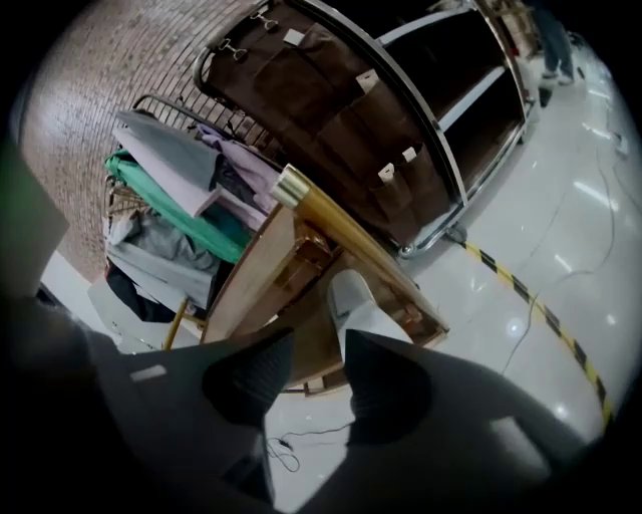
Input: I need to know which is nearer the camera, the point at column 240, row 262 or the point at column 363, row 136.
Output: point at column 363, row 136
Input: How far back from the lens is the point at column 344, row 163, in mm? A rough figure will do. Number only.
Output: 347
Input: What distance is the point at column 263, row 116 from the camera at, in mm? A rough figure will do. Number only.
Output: 273
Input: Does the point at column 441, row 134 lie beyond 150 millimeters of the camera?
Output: yes
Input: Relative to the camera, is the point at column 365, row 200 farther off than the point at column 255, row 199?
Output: no
